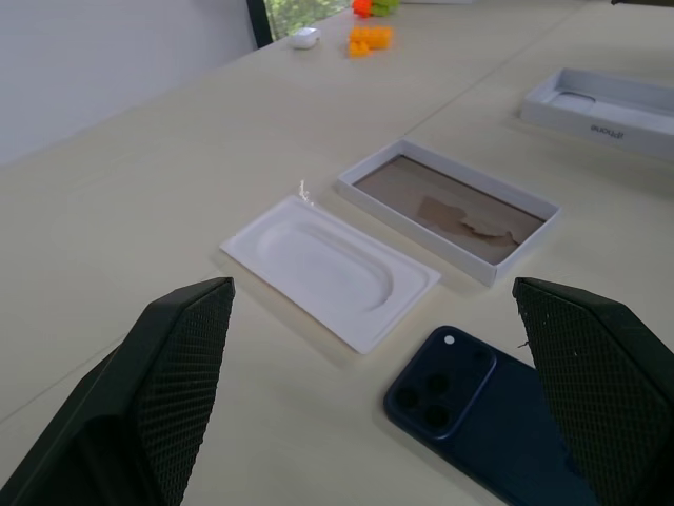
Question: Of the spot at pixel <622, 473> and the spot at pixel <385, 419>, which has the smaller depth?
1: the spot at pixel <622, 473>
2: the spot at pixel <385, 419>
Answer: 1: the spot at pixel <622, 473>

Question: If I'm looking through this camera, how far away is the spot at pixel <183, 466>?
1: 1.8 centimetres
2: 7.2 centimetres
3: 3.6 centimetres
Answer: 2: 7.2 centimetres

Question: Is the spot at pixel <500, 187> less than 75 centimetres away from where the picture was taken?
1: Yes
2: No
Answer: 1: Yes

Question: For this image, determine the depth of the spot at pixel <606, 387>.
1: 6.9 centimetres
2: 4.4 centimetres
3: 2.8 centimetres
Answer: 1: 6.9 centimetres

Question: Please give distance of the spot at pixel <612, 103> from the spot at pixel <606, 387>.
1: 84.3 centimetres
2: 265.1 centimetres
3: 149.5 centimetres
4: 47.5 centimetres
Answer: 4: 47.5 centimetres

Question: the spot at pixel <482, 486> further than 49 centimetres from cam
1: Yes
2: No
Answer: 2: No

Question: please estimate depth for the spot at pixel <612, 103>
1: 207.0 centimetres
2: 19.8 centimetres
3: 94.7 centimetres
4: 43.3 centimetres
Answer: 4: 43.3 centimetres

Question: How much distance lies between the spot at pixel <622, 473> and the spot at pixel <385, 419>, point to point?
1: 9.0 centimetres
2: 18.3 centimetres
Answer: 2: 18.3 centimetres

